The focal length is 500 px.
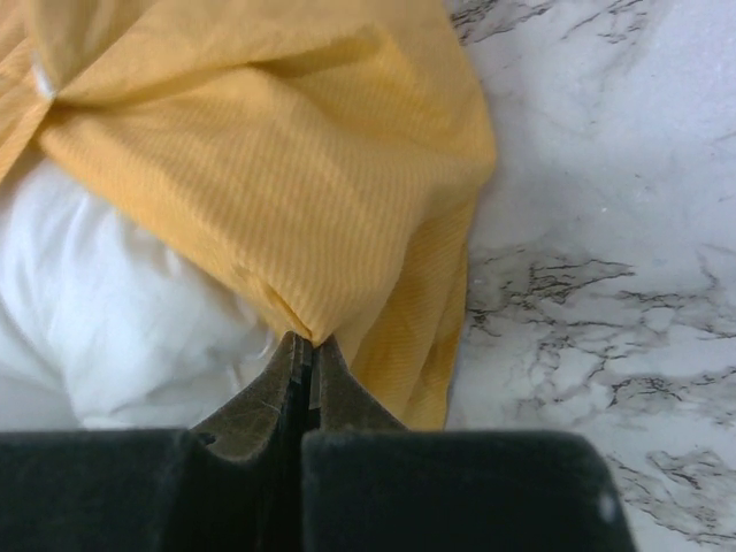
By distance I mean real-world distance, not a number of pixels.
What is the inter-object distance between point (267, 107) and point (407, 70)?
0.05 m

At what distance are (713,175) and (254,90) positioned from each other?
161mm

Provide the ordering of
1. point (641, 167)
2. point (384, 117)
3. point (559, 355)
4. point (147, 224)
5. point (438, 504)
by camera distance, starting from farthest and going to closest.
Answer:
point (559, 355) > point (641, 167) > point (384, 117) > point (147, 224) > point (438, 504)

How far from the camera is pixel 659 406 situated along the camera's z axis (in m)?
0.21

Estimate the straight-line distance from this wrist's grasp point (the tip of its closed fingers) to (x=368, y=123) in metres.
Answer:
0.07

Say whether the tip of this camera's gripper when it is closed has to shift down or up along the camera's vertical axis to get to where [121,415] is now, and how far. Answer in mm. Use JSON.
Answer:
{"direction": "down", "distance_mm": 23}

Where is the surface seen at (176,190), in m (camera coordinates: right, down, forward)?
(-0.052, -0.023, 0.131)

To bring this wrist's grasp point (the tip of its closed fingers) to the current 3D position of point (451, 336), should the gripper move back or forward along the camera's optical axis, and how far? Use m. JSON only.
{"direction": "forward", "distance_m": 0.092}

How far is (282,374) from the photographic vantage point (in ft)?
0.34

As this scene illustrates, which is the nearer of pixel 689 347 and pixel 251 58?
pixel 251 58

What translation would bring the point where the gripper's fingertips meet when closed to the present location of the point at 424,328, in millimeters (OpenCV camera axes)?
(39, 2, 64)

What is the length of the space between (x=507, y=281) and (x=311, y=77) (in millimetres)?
125

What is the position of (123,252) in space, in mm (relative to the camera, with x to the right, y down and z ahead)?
(-72, -7, 142)

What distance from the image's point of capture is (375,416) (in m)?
0.08

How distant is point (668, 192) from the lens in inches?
7.53

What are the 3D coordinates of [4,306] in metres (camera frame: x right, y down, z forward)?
(-0.124, 0.010, 0.161)

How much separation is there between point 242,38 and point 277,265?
7.6cm

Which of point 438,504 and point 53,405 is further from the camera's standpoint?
point 53,405

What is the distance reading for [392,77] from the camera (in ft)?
0.56

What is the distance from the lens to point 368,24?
0.529 feet

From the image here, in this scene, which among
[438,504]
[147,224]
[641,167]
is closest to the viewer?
[438,504]

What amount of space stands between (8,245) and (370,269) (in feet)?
0.39

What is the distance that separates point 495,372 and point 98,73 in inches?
8.01

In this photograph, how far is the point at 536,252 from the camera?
220 millimetres

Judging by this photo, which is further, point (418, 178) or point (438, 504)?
point (418, 178)

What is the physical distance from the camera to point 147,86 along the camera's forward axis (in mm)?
149

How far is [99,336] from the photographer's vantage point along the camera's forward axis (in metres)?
0.14
